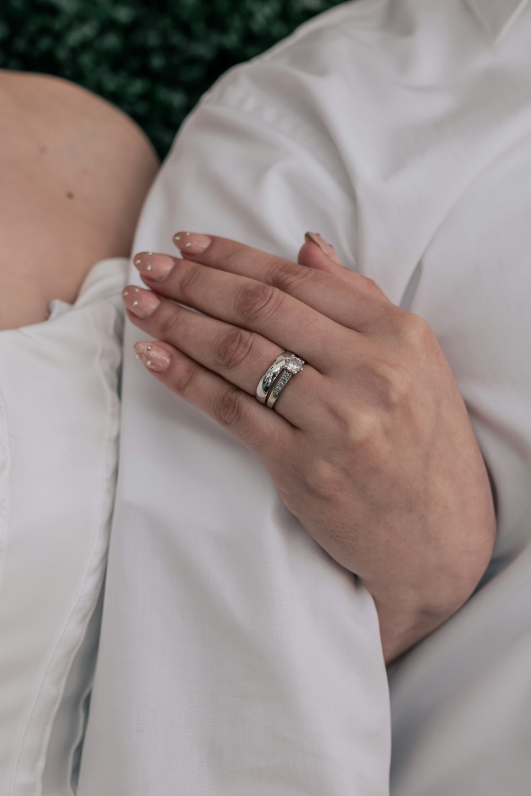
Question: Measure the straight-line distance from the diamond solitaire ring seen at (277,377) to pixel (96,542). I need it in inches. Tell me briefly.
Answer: Best guess: 3.9 inches.

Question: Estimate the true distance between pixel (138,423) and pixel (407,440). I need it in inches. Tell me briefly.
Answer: That's roughly 4.2 inches.

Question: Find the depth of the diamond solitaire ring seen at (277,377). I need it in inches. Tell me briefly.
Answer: It's roughly 11.8 inches from the lens.

